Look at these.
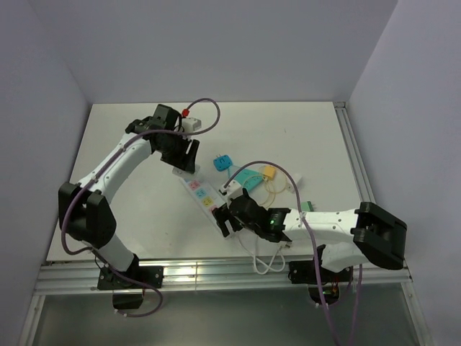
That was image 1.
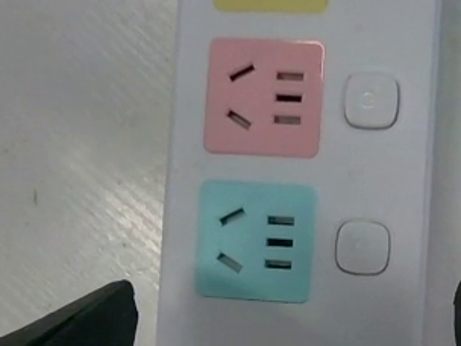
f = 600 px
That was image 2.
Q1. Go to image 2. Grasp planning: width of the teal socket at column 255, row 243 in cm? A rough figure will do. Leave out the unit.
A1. 3

